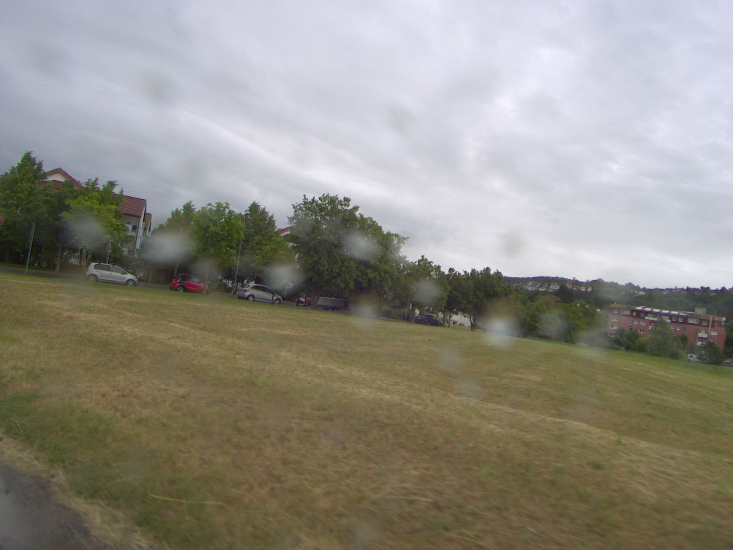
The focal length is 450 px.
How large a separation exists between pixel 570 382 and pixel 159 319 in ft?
37.6

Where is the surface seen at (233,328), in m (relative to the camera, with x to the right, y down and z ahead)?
(-3.75, 1.48, 12.97)

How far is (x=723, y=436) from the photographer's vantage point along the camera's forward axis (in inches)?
281

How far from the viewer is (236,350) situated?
8708mm

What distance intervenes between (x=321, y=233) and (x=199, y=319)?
2568cm

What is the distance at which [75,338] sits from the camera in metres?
7.85

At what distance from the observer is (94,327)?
365 inches

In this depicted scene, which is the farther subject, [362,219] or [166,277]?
[166,277]

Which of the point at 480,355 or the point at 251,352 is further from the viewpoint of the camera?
the point at 480,355

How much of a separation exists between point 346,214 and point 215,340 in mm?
33632

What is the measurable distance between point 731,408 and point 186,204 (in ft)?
162

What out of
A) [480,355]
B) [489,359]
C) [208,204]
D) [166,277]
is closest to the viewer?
[489,359]

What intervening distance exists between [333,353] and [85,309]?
6791 mm

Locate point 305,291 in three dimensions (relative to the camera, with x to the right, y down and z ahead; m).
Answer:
(-8.07, 2.14, 60.77)

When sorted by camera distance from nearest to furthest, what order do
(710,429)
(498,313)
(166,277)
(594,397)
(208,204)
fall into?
(710,429)
(594,397)
(208,204)
(166,277)
(498,313)

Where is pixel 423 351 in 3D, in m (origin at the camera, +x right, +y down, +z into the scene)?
(1.93, 2.46, 14.98)

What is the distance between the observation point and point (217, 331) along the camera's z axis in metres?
11.8

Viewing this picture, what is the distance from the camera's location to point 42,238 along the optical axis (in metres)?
36.2

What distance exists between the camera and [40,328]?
8515mm

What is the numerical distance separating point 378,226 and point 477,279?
20.6m

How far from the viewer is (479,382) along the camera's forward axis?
9.30 m

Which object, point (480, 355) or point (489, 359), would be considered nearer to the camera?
point (489, 359)

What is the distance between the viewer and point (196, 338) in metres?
9.59
